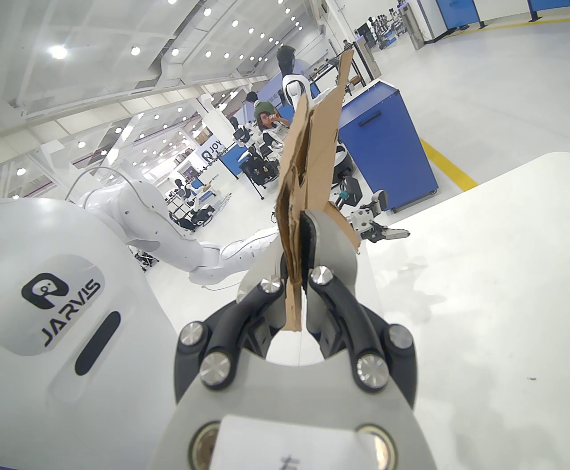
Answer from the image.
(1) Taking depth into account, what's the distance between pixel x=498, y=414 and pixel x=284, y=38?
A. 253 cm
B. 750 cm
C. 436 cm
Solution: B
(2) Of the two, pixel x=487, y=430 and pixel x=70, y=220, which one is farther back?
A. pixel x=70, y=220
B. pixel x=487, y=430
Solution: B
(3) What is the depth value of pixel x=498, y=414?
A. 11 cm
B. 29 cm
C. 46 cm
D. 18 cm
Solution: B
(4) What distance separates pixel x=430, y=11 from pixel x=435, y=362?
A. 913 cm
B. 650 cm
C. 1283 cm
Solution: B
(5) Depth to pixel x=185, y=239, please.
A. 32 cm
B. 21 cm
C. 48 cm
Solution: C
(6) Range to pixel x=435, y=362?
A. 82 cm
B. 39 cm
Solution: B
